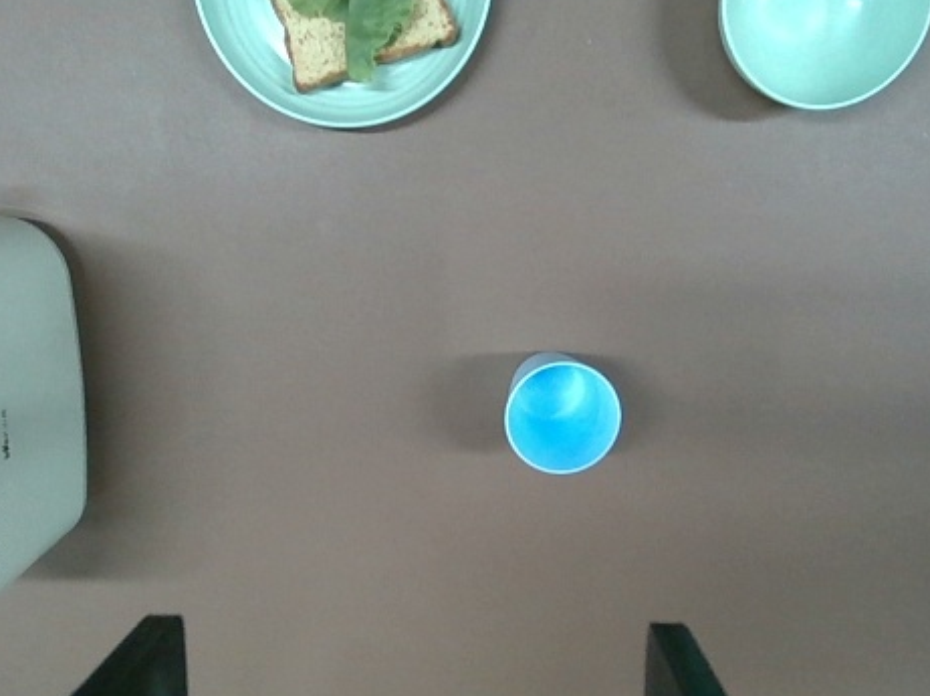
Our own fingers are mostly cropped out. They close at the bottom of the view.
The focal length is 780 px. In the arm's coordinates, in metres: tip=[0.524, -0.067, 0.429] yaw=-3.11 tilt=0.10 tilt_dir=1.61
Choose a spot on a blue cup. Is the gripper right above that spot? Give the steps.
Blue cup: pixel (561, 410)
Where the gripper would land: (451, 342)
Offset right in the image ~ 0.081 m
Offset up in the image ~ -0.050 m
Image right, in the arm's axes = (cos(yaw), sin(yaw)) = (cos(-3.11), sin(-3.11)) = (-1.000, -0.032)
Image up, in the arm's axes = (-sin(yaw), cos(yaw)) = (0.032, -1.000)
Move = offset right * image right + offset up * image up = 0.081 * (-1.000, -0.032) + (-0.050) * (0.032, -1.000) = (-0.083, 0.047) m
Target = tip + move = (0.524, -0.067) + (-0.083, 0.047) = (0.441, -0.020) m
Distance to move = sqrt((-0.083)**2 + 0.047**2) = 0.095 m
Lined up (within 0.02 m)? 0.095 >= 0.02, so no
